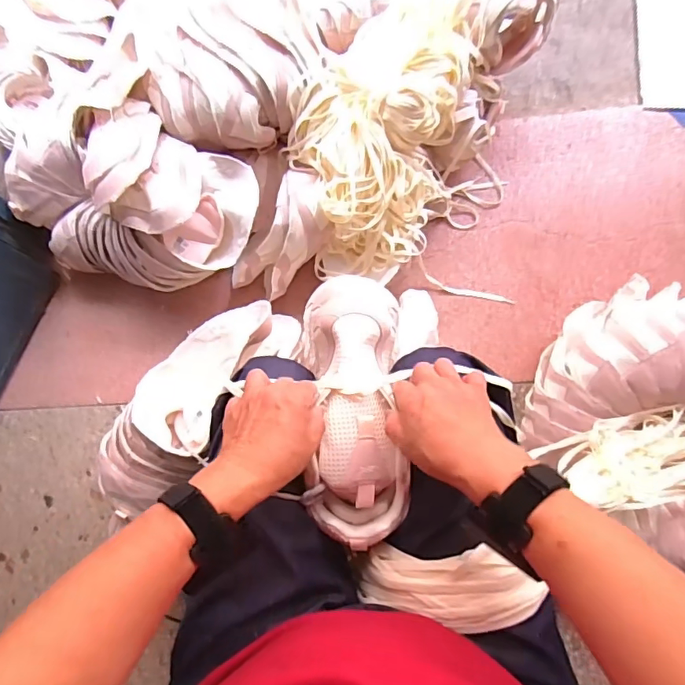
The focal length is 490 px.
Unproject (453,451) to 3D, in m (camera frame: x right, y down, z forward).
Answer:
(0.079, 0.079, 0.351)

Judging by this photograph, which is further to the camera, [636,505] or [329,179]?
[329,179]

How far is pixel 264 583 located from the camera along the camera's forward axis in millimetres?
407

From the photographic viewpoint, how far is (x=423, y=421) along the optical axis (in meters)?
0.380

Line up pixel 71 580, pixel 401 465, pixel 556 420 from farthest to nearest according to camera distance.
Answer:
pixel 556 420
pixel 401 465
pixel 71 580

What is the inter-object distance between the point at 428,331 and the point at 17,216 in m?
0.741

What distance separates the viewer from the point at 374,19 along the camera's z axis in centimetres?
82.3

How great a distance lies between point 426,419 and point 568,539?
129 millimetres

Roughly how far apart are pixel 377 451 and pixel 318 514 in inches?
3.26

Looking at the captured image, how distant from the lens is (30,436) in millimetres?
894

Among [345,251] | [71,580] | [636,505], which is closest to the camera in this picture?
[71,580]

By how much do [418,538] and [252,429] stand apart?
0.193 metres

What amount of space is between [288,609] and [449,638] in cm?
13.8

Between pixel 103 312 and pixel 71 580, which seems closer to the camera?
pixel 71 580

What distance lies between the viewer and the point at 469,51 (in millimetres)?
805

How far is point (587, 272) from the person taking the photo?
922 millimetres

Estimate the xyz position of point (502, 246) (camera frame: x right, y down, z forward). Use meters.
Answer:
(0.291, -0.172, 0.935)

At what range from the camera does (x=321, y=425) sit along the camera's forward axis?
41.4 cm

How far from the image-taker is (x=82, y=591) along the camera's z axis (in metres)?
0.262

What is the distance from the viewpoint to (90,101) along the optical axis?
771mm

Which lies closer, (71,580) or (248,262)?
(71,580)

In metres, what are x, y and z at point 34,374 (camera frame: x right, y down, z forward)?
(-0.606, 0.064, 0.921)

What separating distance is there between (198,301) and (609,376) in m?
0.710
